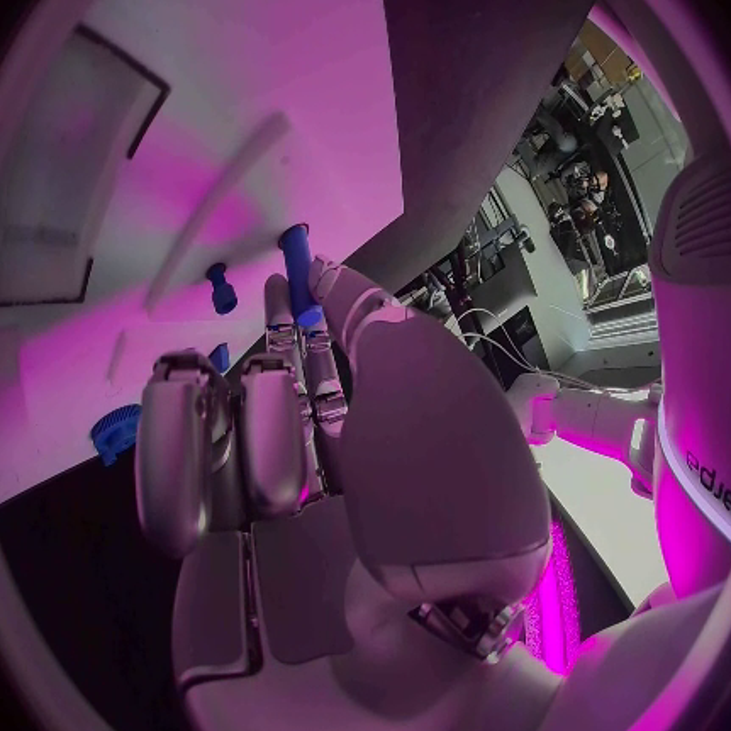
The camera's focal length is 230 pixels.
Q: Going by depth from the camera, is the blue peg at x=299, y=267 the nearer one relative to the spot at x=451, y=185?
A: Yes.
